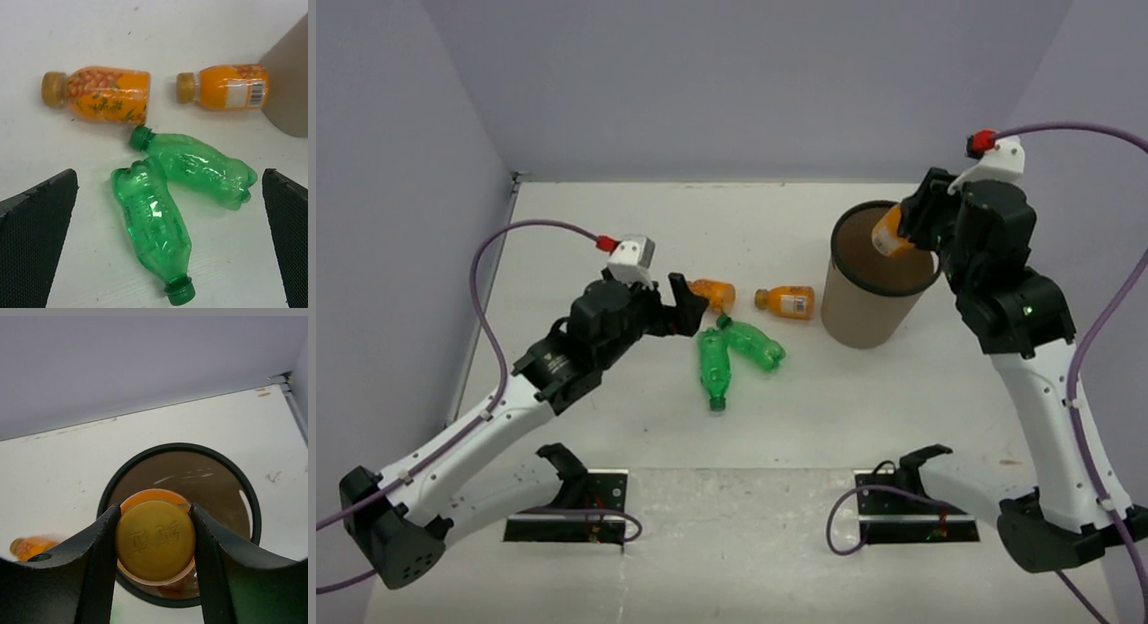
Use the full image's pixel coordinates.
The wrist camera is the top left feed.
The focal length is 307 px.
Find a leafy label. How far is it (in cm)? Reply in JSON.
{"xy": [103, 92], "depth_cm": 32.3}
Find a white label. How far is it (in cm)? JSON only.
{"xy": [229, 87], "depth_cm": 39.3}
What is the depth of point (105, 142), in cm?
37.5
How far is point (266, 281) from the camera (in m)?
0.40
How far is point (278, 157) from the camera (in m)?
0.47
